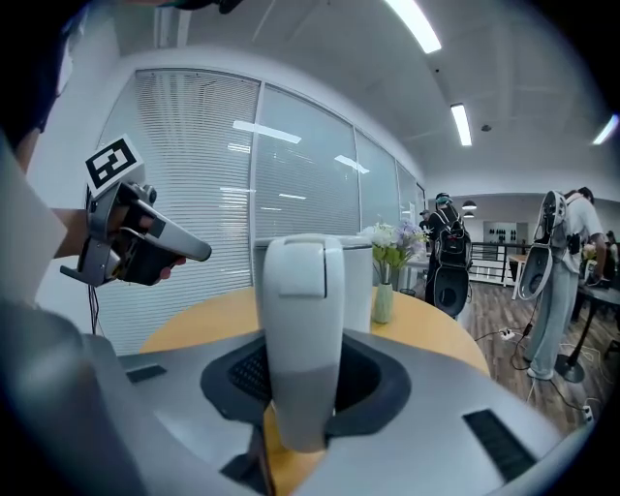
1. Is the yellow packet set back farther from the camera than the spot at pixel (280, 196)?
Not visible
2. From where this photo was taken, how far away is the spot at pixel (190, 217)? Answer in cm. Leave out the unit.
65.6
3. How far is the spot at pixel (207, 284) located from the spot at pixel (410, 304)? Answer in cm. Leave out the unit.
101.4
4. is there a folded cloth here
Nope
